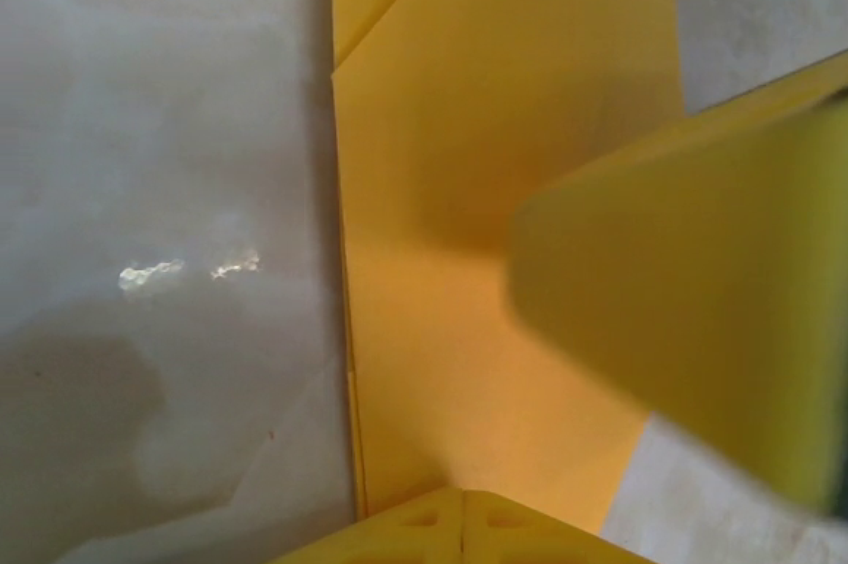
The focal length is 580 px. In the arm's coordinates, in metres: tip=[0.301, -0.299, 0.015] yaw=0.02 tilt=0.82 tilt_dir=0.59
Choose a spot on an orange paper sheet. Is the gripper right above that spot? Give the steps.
Orange paper sheet: at (512, 67)
Going straight down, the gripper lands at: (453, 515)
Gap right in the picture ≈ 0.012 m
Gap up in the picture ≈ 0.076 m
Picture right, in the arm's axes = (cos(yaw), sin(yaw)) = (cos(0.02), sin(0.02)) = (1.000, 0.020)
Picture up, in the arm's axes = (-sin(yaw), cos(yaw)) = (-0.020, 1.000)
Move = gap right · picture right + gap up · picture up = 0.012 · (1.000, 0.020) + 0.076 · (-0.020, 1.000) = (0.010, 0.076) m
New position = tip + move = (0.301, -0.299) + (0.010, 0.076) = (0.311, -0.223) m
Length of the move = √(0.010² + 0.076²) = 0.077 m
Lined up (within 0.02 m)? 0.077 ≥ 0.02, so no
